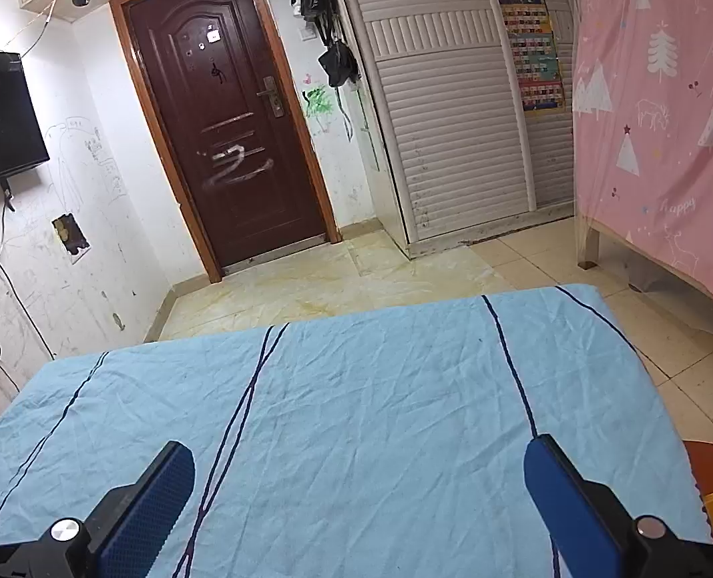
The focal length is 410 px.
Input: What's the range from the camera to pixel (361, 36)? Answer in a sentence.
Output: It's about 5.3 feet away.
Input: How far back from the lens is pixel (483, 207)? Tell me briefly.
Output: 6.9 feet.
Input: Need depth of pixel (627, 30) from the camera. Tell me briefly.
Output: Approximately 3.2 feet.
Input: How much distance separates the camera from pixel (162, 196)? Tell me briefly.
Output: 7.6 feet or so.
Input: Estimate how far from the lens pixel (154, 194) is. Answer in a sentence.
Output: The depth is 7.6 feet.
